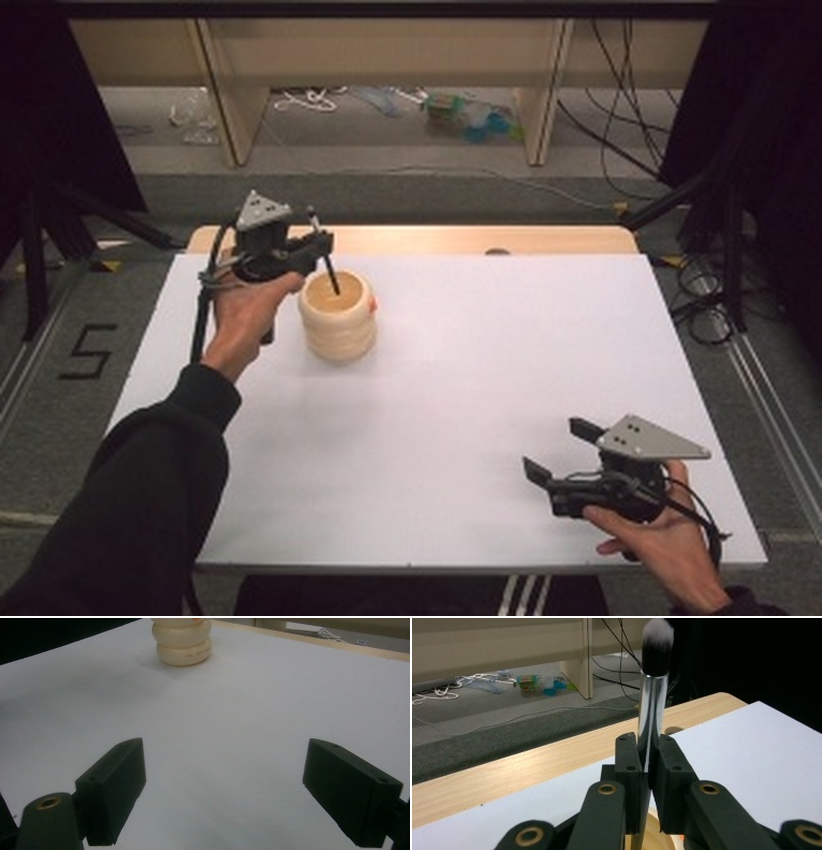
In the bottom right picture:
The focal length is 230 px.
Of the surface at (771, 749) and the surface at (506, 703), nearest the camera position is the surface at (771, 749).
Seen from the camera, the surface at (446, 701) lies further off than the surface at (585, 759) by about 1.348 metres.
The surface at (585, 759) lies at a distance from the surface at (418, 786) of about 0.243 metres.
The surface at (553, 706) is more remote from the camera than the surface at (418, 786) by 1.449 metres.
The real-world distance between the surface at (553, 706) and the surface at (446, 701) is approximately 0.782 metres.
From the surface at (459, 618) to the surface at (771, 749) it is 1.442 metres.
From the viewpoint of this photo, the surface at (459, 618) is 1.179 metres away.
